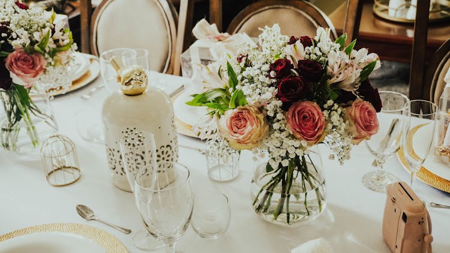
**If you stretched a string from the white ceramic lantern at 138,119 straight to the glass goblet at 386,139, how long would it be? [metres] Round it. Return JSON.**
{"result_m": 0.5}

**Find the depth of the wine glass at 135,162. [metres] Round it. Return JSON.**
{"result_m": 1.3}

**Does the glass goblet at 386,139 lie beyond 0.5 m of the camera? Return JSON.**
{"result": true}

